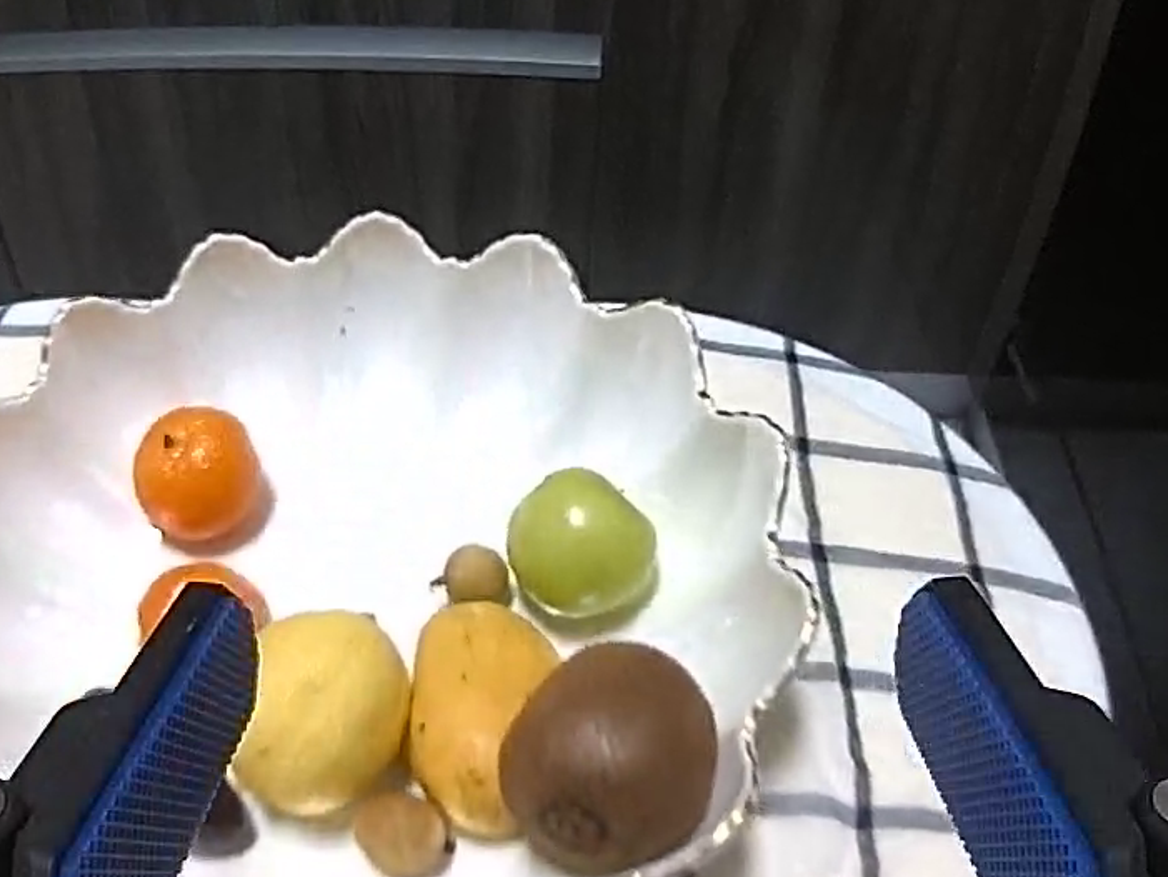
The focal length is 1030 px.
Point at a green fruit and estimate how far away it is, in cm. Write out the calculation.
Location: (577, 539)
Edge pixels: (523, 498), (636, 611)
Apparent size = √((636 − 523)² + (611 − 498)²) = 160 px
Physical size ≈ 5.1 cm
Depth = focal length × physical size / apparent size = 1030 × 5.1 / 160 = 32.8 cm
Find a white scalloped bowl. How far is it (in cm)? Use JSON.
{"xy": [375, 350], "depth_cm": 39.9}
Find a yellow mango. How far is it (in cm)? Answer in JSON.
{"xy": [474, 709], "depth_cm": 27.2}
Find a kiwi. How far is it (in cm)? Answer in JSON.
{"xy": [610, 754], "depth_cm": 22.6}
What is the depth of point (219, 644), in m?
0.104
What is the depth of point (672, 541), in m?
0.338
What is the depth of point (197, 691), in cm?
9.7
